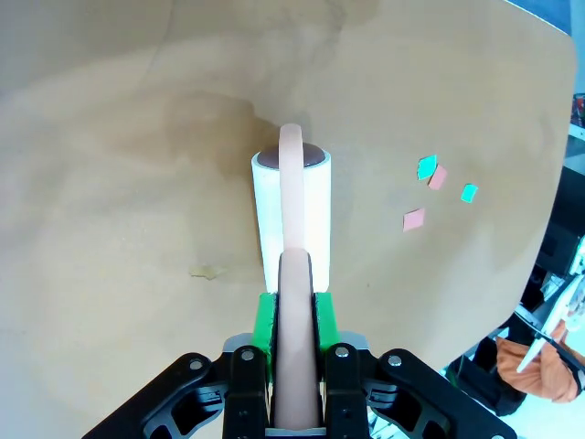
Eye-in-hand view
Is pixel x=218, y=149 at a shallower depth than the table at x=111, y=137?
No.
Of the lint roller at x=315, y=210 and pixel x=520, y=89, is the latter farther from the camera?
Yes.
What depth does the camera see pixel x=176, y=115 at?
Roughly 180 mm.
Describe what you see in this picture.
A gripper with green pads holds the pale pink handle of a white roller over a tan, stained surface, with a few small pink and teal pieces lying to the right and a cluttered area beyond the edge.
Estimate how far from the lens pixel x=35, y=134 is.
About 144 mm.
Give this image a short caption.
Gripper holding a roller near colourful scraps
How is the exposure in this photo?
Bright, with some overexposed areas
